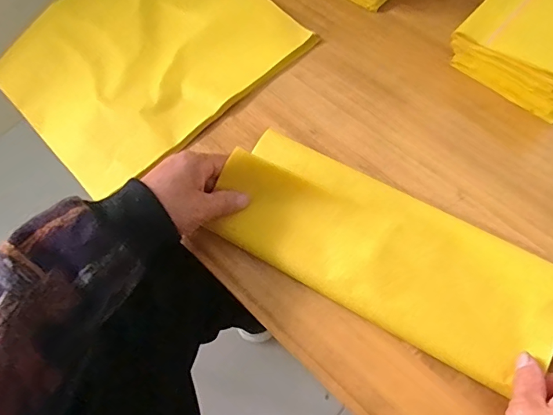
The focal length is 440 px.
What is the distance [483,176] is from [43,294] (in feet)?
1.26

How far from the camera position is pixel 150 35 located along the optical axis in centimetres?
54.1

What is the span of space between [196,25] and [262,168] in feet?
0.76

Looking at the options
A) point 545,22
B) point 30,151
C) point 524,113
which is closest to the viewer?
point 545,22

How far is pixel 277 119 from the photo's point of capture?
0.48m

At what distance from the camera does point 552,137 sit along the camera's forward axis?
0.42 m

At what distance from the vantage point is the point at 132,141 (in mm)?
482

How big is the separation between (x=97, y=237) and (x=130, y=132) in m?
0.18

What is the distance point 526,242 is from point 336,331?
0.622 ft

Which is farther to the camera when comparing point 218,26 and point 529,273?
point 218,26

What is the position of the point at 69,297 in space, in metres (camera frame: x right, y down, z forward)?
(-0.146, 0.064, 0.334)

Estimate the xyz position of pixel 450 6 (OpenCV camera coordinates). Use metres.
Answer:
(0.211, -0.245, 0.515)

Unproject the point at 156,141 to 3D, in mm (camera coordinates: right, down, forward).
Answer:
(-123, -69, 476)

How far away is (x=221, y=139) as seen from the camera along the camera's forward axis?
1.570 ft

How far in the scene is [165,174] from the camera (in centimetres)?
37.7

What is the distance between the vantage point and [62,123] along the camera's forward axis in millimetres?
514

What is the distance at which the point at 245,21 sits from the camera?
0.53 m

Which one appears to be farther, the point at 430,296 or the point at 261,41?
the point at 261,41

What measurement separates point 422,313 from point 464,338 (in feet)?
0.12

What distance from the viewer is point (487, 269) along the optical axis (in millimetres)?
366

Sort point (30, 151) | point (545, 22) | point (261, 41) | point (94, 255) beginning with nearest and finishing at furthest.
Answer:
point (94, 255)
point (545, 22)
point (261, 41)
point (30, 151)

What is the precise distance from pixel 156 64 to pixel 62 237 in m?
0.26

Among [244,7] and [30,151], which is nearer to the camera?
[244,7]
